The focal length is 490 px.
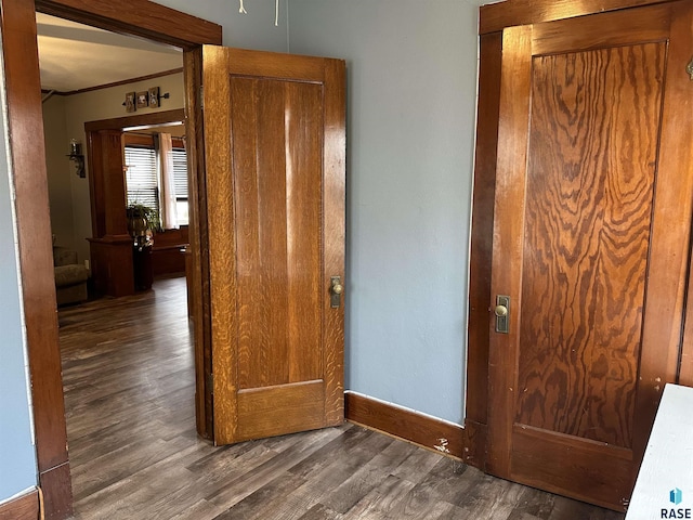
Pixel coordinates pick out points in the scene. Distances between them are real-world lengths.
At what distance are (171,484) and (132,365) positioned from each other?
1850 millimetres

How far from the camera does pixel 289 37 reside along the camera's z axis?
289 centimetres

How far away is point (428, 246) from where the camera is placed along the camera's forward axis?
2.53m

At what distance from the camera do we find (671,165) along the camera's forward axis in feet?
6.13

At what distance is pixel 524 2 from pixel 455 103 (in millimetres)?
493

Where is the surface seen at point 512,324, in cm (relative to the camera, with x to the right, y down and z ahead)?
(76, 29, 225)

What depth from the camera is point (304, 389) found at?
2.78 meters

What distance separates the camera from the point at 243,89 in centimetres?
247

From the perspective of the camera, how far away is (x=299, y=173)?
262cm

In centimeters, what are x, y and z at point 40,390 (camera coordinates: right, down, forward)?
(-123, 52, 198)

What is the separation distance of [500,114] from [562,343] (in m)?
1.05

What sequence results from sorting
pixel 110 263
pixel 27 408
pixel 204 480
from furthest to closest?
pixel 110 263 → pixel 204 480 → pixel 27 408

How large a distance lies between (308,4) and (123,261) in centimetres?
480

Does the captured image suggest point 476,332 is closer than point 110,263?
Yes

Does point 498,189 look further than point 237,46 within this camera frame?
No

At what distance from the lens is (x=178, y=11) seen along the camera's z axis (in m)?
2.32

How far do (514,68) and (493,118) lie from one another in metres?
0.22

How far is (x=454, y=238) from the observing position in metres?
2.44

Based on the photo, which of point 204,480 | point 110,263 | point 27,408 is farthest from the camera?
point 110,263

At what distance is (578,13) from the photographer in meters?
1.97

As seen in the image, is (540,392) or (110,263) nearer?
(540,392)

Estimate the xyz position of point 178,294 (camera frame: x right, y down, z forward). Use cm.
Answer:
(-228, 46, 669)

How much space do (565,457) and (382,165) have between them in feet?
5.43
